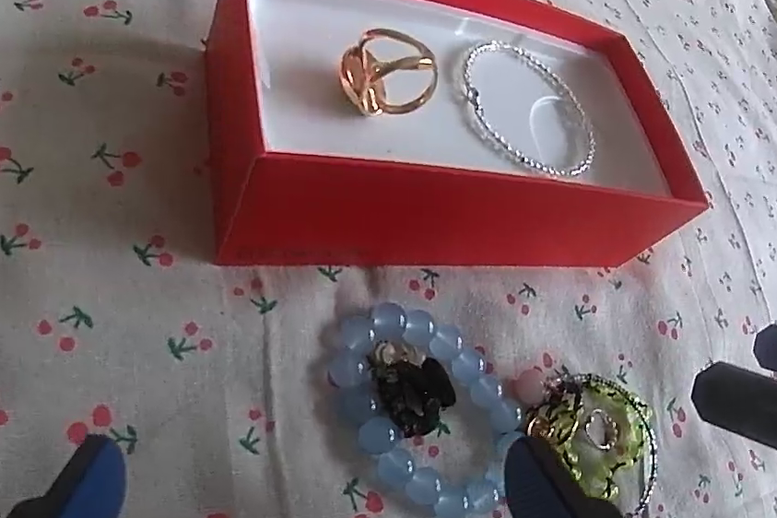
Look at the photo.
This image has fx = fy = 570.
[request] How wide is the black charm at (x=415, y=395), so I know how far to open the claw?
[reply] ~2 centimeters
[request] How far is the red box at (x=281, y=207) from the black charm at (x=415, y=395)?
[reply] ~7 centimeters
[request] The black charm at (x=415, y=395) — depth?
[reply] ~17 centimeters
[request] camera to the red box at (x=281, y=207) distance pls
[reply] ~14 centimeters
